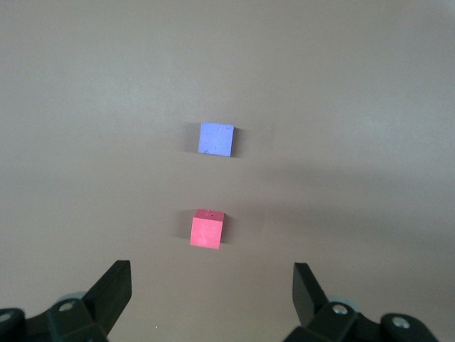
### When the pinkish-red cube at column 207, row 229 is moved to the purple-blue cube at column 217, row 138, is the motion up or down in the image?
up

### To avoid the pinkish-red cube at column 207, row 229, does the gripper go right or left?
right

